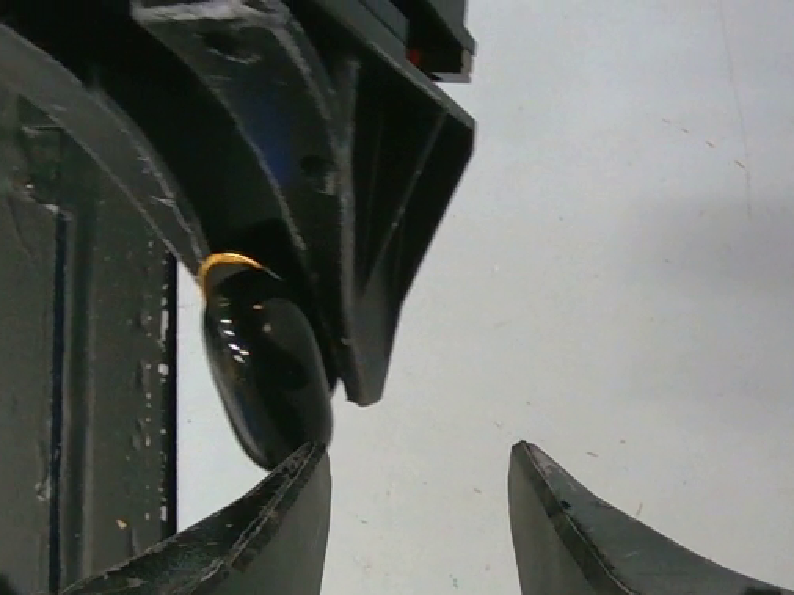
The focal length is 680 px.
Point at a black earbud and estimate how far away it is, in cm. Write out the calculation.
Location: (261, 344)
Opposite edges: (212, 371), (315, 337)
Apparent size = √((315 − 212)² + (371 − 337)²) = 108 px
Real size ≈ 2.4 cm
Distance = focal length × real size ÷ apparent size = 680 × 2.4 ÷ 108 = 15.1 cm
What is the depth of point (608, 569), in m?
0.080
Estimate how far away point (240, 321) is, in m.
0.144
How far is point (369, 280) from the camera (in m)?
0.164
